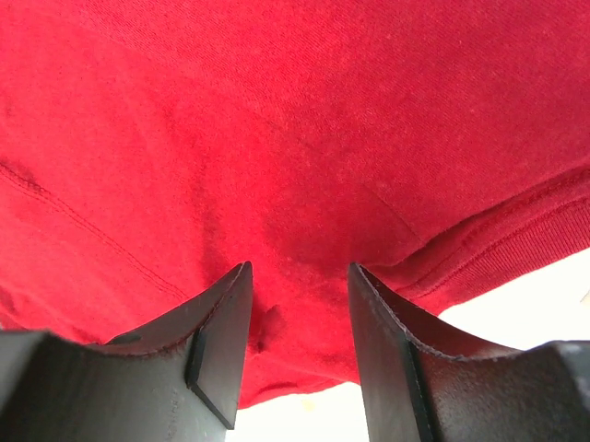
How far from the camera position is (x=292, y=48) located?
0.115m

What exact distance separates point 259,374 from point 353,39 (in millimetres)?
210

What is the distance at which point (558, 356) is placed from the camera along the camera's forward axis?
0.108 feet

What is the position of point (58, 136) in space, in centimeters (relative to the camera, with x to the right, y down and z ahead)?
(-12.0, -4.4, 17.6)

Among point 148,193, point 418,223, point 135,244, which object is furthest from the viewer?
point 135,244

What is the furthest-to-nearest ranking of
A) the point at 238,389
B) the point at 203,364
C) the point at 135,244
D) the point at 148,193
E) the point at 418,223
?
the point at 135,244 → the point at 148,193 → the point at 418,223 → the point at 238,389 → the point at 203,364

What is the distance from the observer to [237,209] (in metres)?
0.167

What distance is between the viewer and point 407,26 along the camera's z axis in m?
0.101

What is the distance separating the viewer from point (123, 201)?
0.619ft

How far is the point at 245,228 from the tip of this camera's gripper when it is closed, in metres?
0.038

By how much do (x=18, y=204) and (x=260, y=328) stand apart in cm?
16.5

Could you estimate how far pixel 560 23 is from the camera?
3.66 inches

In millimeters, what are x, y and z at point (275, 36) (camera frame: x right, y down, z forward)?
(-9, -61, 114)

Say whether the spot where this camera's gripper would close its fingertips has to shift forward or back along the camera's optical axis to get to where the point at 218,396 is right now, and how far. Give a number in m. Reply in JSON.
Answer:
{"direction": "back", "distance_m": 0.058}

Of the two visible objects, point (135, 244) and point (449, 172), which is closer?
point (449, 172)

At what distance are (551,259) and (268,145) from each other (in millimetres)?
112

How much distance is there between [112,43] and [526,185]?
16.0cm

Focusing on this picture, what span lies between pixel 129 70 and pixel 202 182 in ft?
0.174

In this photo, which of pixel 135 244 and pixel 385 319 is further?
pixel 135 244

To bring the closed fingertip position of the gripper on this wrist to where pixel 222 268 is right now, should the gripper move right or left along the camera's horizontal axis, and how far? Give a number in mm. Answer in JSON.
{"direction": "left", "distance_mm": 41}

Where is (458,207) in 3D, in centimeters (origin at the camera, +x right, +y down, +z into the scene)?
(5.7, -0.7, 13.2)

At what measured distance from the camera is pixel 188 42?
12.6 centimetres

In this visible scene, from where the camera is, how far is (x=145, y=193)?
0.180 meters

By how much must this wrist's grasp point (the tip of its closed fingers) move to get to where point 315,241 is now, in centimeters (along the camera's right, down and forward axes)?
(0.7, -1.1, 1.3)

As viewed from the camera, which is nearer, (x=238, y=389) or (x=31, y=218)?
(x=238, y=389)

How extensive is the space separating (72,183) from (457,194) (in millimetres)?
191

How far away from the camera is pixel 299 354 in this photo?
0.694ft
